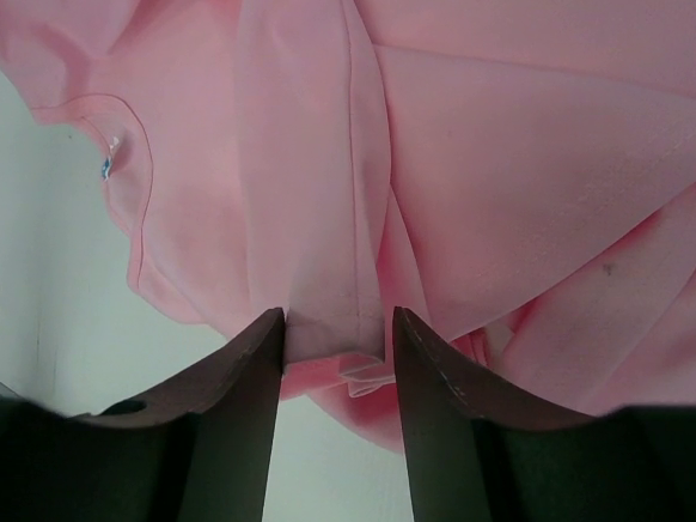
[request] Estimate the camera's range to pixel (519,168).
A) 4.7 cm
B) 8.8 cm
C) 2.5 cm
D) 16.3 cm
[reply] D) 16.3 cm
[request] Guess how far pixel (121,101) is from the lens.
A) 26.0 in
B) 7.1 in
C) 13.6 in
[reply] C) 13.6 in
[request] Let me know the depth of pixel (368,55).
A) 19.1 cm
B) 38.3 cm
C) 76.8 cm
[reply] A) 19.1 cm
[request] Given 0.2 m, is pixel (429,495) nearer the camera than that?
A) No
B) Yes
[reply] B) Yes
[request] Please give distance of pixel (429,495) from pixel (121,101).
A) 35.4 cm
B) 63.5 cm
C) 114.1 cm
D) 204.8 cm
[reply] A) 35.4 cm
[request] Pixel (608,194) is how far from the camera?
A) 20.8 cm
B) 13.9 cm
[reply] B) 13.9 cm
